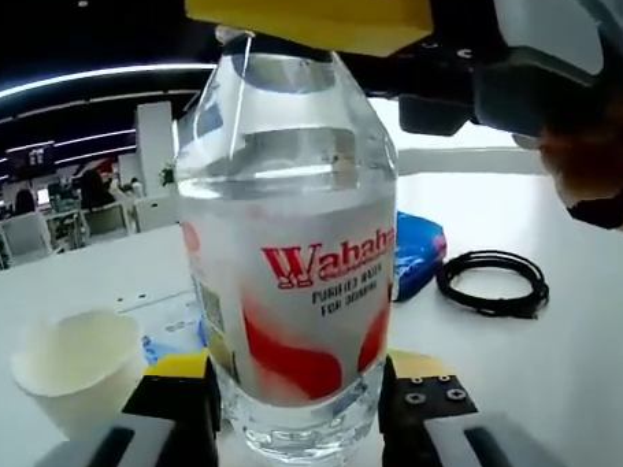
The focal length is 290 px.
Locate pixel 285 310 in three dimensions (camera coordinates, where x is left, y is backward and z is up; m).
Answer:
(0.006, -0.065, -0.018)

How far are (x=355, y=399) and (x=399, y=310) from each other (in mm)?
165

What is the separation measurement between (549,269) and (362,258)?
0.32 meters

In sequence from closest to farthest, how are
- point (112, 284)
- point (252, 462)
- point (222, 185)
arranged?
1. point (222, 185)
2. point (252, 462)
3. point (112, 284)

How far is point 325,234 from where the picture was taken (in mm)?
63

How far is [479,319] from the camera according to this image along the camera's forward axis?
20.0 cm

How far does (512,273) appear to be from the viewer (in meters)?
0.26

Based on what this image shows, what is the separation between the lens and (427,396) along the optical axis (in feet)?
0.24

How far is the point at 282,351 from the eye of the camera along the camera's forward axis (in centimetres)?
6.8

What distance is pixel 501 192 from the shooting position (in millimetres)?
678

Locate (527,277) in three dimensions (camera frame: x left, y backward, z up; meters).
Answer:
(-0.225, -0.238, -0.049)

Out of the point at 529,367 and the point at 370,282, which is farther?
the point at 529,367

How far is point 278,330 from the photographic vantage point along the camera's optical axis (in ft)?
0.22

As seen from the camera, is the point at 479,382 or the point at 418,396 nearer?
the point at 418,396

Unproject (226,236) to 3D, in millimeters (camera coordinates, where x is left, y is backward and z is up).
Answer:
(19, -63, -1)

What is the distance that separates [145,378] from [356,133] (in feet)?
0.32

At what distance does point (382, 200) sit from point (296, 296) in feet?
0.10

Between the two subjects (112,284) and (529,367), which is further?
(112,284)

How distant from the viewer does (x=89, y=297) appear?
10.82 inches

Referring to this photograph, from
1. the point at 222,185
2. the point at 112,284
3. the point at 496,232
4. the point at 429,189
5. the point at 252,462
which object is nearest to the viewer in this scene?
the point at 222,185

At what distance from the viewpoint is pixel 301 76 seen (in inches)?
2.41

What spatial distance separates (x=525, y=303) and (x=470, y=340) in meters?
0.07

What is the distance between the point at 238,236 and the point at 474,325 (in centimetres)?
20.9
